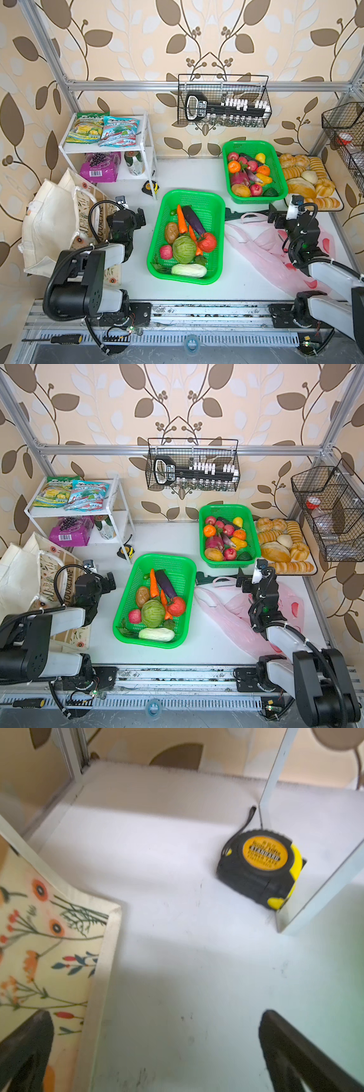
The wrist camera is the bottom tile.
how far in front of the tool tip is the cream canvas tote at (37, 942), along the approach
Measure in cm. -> 4.1 cm along the approach axis.
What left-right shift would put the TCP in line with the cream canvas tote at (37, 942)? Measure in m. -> 0.070 m to the left.
